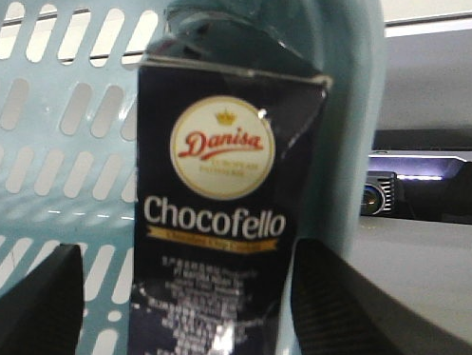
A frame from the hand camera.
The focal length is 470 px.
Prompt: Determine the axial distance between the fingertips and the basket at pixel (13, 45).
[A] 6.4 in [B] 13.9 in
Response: A

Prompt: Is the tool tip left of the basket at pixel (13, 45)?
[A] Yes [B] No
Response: B

